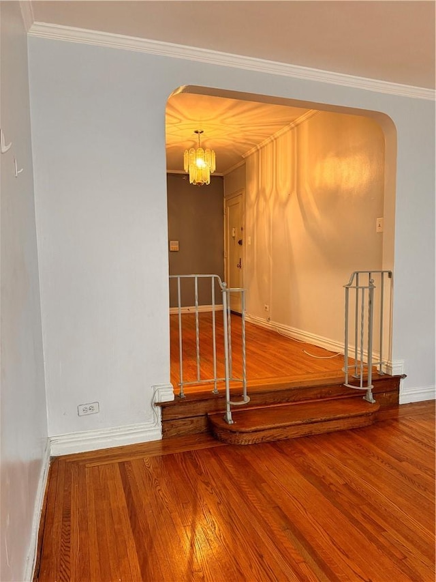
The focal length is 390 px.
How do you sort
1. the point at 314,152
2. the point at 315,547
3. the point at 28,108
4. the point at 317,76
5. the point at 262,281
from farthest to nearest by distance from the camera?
the point at 262,281, the point at 314,152, the point at 317,76, the point at 28,108, the point at 315,547

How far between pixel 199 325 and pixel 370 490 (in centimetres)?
396

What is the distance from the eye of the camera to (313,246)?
439 centimetres

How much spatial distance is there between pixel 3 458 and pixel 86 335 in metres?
1.36

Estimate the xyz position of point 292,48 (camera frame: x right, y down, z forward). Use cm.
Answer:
(48, -156, 250)

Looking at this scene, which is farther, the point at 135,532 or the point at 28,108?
the point at 28,108

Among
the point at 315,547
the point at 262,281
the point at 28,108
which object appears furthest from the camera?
the point at 262,281

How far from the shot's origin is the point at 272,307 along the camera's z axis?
532 centimetres

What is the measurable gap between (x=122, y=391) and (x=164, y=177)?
4.67 feet

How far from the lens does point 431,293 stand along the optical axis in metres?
3.33

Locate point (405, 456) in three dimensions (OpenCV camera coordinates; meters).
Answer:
(1.15, 1.02, 2.38)

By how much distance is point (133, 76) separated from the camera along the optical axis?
8.03ft

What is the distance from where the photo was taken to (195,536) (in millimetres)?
1701

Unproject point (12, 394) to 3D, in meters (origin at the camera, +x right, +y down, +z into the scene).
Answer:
(-0.69, 0.34, 1.29)

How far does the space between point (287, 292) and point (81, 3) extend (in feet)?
11.9

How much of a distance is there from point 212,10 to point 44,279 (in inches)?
70.1

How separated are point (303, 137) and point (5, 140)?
3.72 metres

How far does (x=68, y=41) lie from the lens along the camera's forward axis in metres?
2.30

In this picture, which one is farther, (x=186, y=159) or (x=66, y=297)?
(x=186, y=159)

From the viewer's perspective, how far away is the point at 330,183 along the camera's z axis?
4070mm

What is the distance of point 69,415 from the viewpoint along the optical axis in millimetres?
2422

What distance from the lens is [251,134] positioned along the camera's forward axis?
16.1 ft
